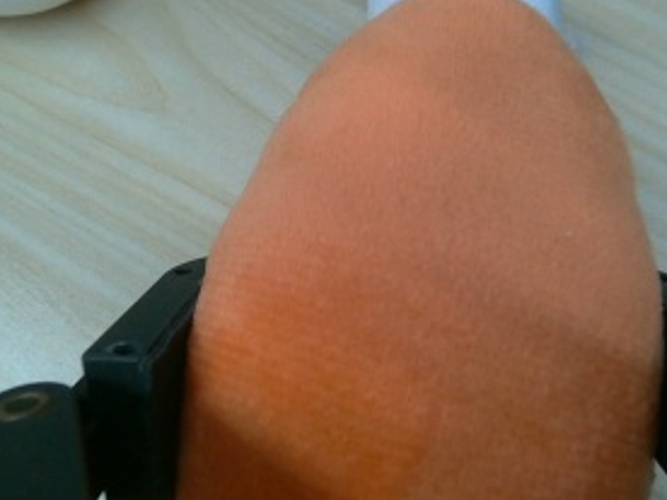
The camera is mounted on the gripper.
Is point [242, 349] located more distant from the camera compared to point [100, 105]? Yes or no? No.
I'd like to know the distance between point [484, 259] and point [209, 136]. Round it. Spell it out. Ten centimetres.
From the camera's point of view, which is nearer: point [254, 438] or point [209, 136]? Point [254, 438].
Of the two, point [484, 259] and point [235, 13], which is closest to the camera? Point [484, 259].
